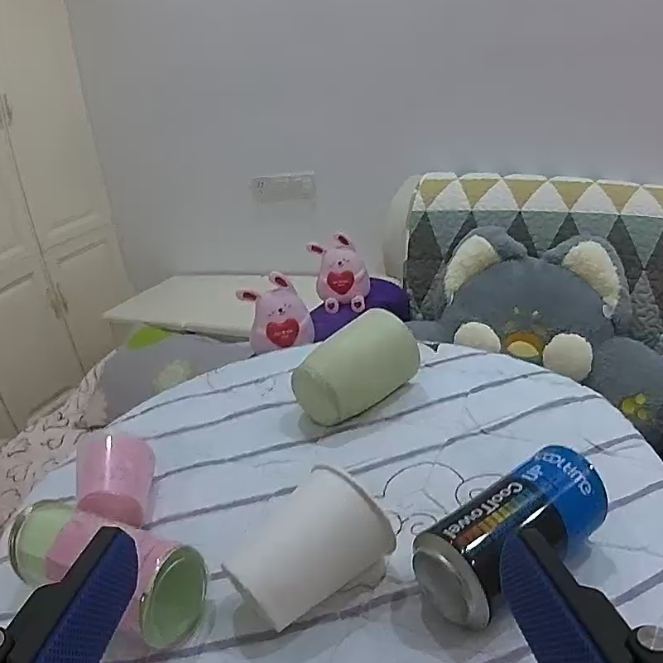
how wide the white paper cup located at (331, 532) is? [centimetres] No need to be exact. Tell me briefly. 6 cm
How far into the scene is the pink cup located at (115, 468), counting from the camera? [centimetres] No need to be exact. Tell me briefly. About 37 cm.
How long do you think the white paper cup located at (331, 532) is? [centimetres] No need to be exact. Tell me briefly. 9 cm end to end.
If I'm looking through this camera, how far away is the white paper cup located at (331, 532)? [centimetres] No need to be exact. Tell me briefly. Estimated at 28 cm.
